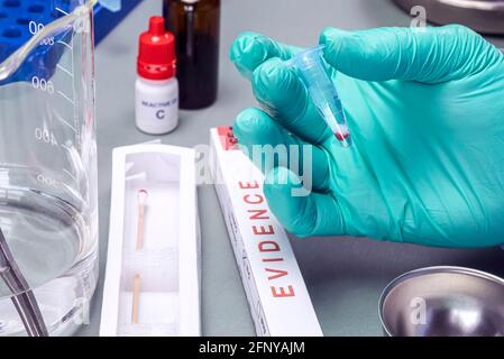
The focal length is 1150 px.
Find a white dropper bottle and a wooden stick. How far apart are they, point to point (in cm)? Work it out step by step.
White dropper bottle: at (156, 81), depth ≈ 59.3 cm
Wooden stick: at (140, 219), depth ≈ 54.2 cm
Gap across the image ≈ 6.9 cm
Depth gap = 59.3 − 54.2 = 5.1 cm
Straight-line distance = √(gap across the image² + depth gap²) = √(6.9² + 5.1²) = 8.6 cm
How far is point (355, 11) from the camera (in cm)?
74.2
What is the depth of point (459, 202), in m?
0.529
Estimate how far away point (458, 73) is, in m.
0.521
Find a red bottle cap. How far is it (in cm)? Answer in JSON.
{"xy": [156, 52], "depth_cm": 58.2}
